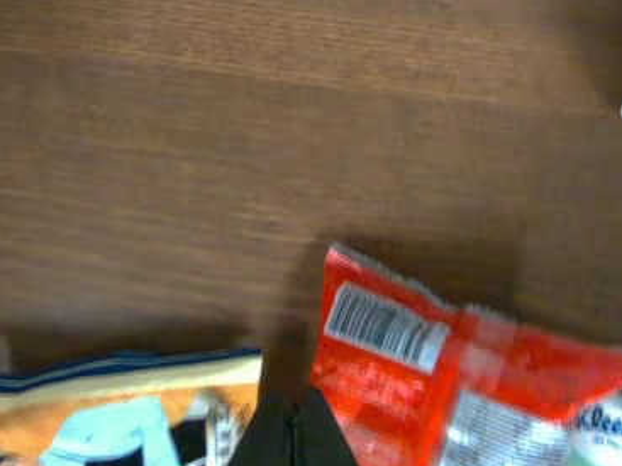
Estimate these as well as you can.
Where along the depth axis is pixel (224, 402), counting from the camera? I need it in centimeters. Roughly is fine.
21 cm
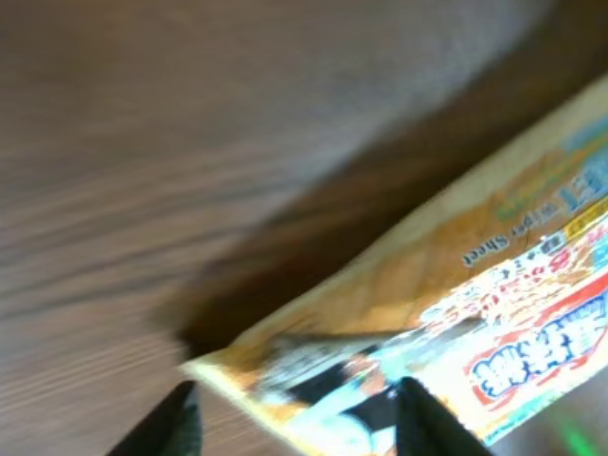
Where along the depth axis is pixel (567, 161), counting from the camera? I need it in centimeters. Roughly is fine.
16 cm
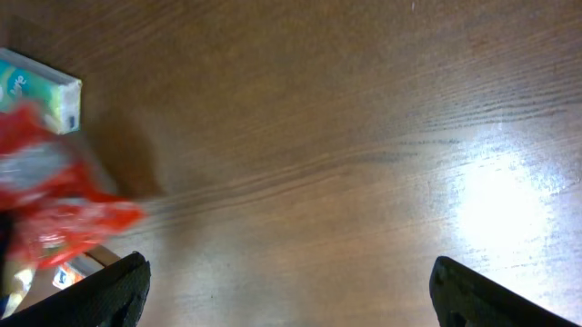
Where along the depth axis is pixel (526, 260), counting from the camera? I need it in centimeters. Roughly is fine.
29 cm
